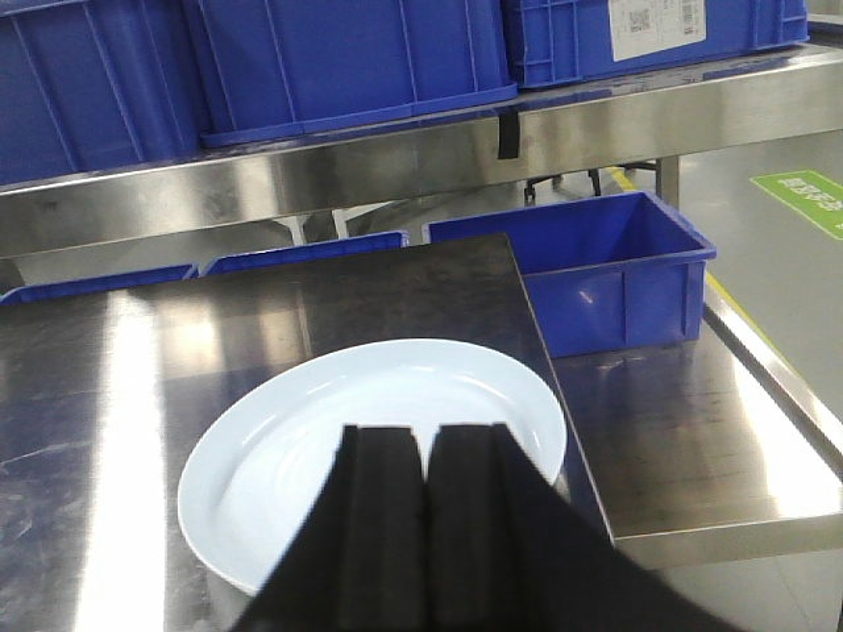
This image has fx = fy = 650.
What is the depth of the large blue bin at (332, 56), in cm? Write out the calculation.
Real span ≈ 29.9 cm
Opposite edges: (202, 73), (502, 34)
Apparent span = sqrt((502 - 202)^2 + (73 - 34)^2) = 303 px
Depth = focal length * real span / apparent span = 650 * 29.9 / 303 = 64.1 cm
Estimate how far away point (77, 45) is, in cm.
58.3
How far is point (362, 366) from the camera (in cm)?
39.6
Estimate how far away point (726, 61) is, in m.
0.649
